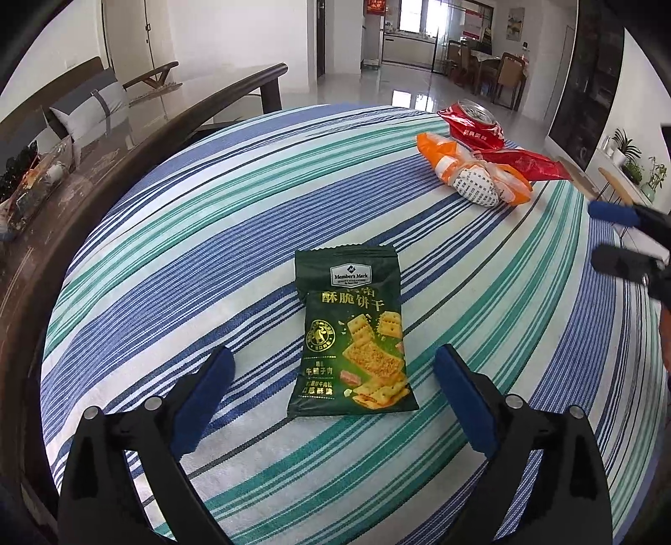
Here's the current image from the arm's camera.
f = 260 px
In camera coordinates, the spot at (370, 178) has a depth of 20.4 cm.
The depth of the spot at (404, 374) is 9.7 cm.
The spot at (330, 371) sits 9.6 cm from the camera.
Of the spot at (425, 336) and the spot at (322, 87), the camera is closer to the spot at (425, 336).
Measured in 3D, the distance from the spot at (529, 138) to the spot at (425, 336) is 295.7 cm.
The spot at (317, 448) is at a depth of 9.1 cm.
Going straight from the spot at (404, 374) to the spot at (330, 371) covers 3.0 cm.
